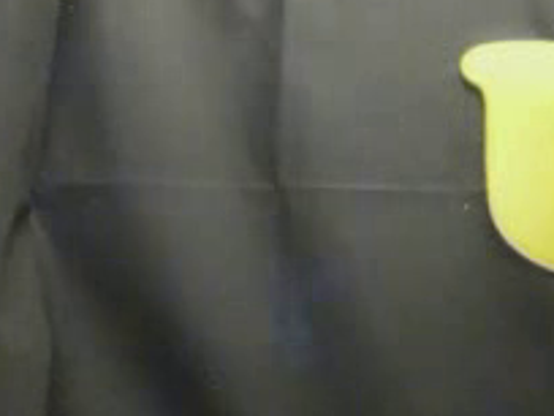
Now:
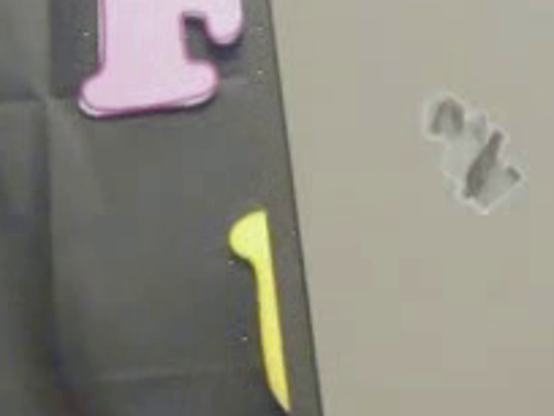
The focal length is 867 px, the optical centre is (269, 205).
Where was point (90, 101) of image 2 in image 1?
out of view
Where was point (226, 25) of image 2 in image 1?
out of view
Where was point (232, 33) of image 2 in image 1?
out of view
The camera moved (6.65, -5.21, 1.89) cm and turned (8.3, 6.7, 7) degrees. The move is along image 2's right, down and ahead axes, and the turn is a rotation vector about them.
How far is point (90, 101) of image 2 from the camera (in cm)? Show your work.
Same point in image 1: out of view, so can't triangulate
Estimated depth ≈ 50.8 cm
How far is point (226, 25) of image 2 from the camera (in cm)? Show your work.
Same point in image 1: out of view, so can't triangulate
Estimated depth ≈ 50.4 cm
